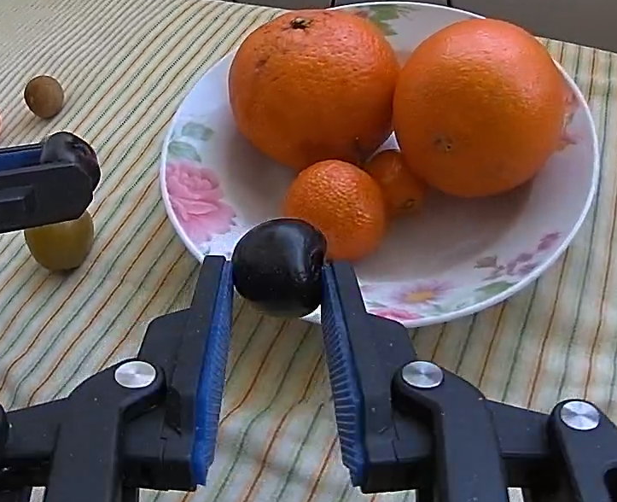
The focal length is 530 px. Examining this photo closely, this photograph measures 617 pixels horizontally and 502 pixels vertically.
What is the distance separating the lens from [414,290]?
0.560ft

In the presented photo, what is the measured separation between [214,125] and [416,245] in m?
0.105

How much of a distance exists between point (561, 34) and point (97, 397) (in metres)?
0.471

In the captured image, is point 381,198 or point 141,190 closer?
point 381,198

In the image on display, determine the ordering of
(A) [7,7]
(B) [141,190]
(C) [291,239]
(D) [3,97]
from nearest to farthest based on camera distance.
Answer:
(C) [291,239], (B) [141,190], (D) [3,97], (A) [7,7]

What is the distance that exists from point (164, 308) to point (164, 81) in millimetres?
154

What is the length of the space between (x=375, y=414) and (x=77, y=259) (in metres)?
0.183

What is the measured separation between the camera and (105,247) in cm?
23.0

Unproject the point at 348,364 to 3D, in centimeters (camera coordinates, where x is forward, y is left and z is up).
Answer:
(8.8, -0.7, -1.9)

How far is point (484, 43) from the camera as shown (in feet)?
0.514

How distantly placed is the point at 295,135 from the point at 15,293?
14.8 centimetres

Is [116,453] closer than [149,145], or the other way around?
[116,453]

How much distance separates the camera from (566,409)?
0.245 ft

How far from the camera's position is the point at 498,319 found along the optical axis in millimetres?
184

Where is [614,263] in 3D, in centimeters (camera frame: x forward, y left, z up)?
(18.6, -12.2, -1.1)

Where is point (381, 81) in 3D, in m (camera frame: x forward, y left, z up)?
(0.191, -0.028, 0.063)

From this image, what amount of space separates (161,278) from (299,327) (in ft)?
0.208

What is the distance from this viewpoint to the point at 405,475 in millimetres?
72

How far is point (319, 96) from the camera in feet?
0.608

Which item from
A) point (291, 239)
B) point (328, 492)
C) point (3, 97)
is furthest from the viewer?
point (3, 97)

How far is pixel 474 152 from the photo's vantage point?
0.160 meters

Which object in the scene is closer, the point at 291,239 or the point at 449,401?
the point at 449,401

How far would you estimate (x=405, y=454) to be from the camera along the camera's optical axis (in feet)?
0.235
